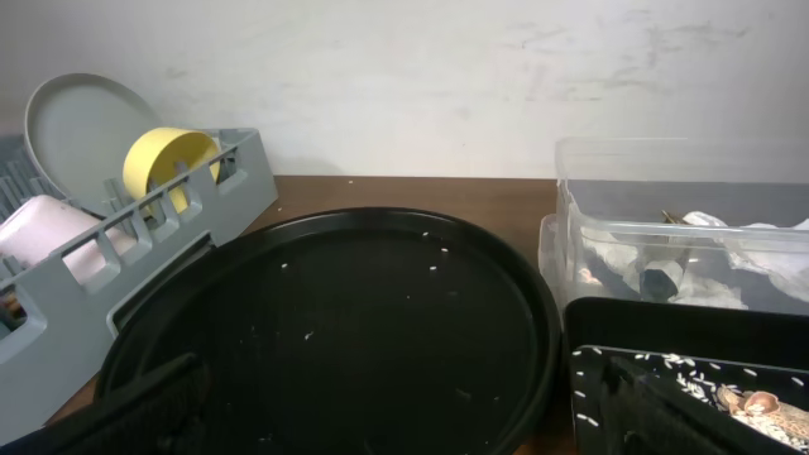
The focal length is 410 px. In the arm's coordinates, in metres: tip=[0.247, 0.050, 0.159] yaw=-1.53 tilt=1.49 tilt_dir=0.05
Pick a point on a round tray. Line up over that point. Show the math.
Round tray: pixel (341, 315)
Spot straight below the gripper: below the picture
Gap right in the picture ~ -0.069 m
Gap up in the picture ~ 0.215 m
Picture right, in the arm's axes = (cos(yaw), sin(yaw)) = (cos(-1.53), sin(-1.53)) = (0.041, -0.999)
Picture up, in the arm's axes = (-sin(yaw), cos(yaw)) = (0.999, 0.041)
Move = gap right * picture right + gap up * picture up = -0.069 * (0.041, -0.999) + 0.215 * (0.999, 0.041) = (0.212, 0.078) m
New position = tip + move = (0.247, 0.050) + (0.212, 0.078) = (0.459, 0.128) m
Length of the move = sqrt(0.212**2 + 0.078**2) = 0.226 m
Lined up to begin with (within 0.02 m)? 0.226 >= 0.02, so no
